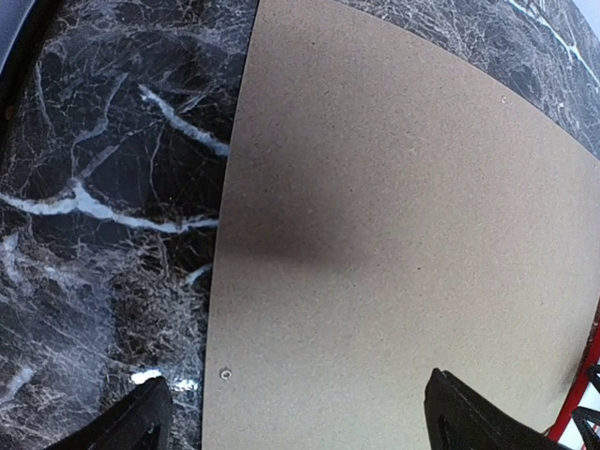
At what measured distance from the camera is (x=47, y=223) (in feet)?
0.318

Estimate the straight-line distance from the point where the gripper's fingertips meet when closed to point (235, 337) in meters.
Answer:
0.040

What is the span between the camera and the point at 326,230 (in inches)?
5.17

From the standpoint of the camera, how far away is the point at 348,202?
0.133 metres

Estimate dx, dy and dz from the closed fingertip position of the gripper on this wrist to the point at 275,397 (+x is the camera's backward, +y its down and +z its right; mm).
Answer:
(-39, 23, -10)

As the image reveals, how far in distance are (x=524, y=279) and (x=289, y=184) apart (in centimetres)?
17.7

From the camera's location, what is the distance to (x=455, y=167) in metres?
0.150

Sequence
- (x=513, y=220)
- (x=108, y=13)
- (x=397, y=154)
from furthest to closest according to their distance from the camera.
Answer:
1. (x=513, y=220)
2. (x=397, y=154)
3. (x=108, y=13)

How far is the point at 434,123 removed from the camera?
14.3cm

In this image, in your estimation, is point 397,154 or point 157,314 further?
point 397,154

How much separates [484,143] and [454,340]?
0.372ft

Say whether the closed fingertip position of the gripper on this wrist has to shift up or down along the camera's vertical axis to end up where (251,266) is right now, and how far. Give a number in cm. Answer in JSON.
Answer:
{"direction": "up", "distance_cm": 3.9}

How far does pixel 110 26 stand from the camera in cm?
9.5

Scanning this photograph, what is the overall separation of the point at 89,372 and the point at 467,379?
21.1 centimetres

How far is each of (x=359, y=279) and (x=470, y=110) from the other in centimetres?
11.1

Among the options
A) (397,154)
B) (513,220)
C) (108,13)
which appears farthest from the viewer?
(513,220)

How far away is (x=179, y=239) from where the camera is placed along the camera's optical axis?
0.114 meters

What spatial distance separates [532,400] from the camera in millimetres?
214

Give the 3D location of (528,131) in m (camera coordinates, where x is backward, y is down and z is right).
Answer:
(-0.169, -0.063, 0.158)

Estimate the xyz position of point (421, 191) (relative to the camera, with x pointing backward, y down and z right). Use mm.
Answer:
(-144, -16, 62)

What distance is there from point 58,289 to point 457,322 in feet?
0.642

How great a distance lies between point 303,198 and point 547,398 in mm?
343

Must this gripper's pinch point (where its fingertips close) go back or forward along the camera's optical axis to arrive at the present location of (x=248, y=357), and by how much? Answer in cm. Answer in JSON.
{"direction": "forward", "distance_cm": 3.2}

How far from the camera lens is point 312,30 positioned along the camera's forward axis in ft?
0.395

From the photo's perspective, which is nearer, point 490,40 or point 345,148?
point 345,148

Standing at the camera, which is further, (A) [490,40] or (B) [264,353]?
(A) [490,40]

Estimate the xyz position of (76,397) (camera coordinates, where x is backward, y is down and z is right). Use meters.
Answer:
(-0.105, 0.075, -0.094)
